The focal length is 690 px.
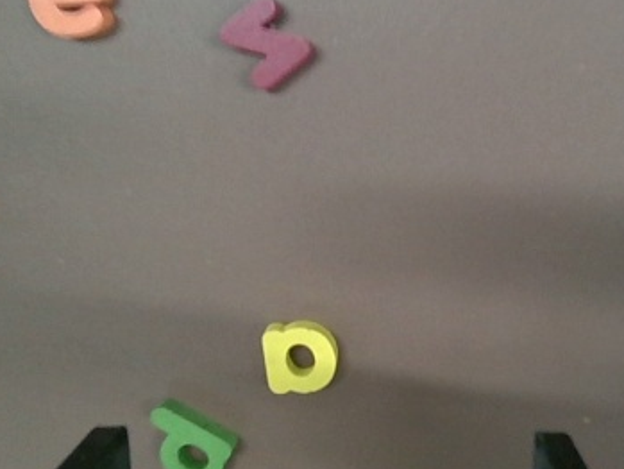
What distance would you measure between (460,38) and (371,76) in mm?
31

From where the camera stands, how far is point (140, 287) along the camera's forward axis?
0.844ft

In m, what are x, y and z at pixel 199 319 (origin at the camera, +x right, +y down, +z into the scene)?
(-0.040, 0.030, 0.257)

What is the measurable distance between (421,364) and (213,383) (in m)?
0.077

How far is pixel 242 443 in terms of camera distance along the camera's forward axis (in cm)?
26.6

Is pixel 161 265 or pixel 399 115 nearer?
pixel 399 115

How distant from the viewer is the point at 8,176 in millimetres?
255

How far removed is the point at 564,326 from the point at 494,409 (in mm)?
39

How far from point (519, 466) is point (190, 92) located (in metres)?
0.177

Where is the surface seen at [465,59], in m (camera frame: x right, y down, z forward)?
(0.050, -0.056, 0.218)

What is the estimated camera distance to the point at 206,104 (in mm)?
236

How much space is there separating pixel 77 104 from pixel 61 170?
0.080ft

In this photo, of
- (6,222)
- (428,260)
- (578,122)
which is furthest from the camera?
(6,222)

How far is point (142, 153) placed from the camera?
0.803 ft

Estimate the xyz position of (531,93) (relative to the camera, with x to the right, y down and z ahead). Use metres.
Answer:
(0.071, -0.046, 0.216)

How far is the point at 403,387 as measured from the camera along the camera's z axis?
25.0 cm

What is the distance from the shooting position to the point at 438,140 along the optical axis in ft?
0.740

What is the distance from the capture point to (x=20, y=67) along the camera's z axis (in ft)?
0.802

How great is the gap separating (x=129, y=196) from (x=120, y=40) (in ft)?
0.175

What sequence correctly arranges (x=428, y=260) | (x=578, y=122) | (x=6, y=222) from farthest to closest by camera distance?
1. (x=6, y=222)
2. (x=428, y=260)
3. (x=578, y=122)

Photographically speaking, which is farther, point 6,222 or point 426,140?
point 6,222

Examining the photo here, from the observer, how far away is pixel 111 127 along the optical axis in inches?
9.62

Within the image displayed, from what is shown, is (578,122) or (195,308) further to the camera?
(195,308)
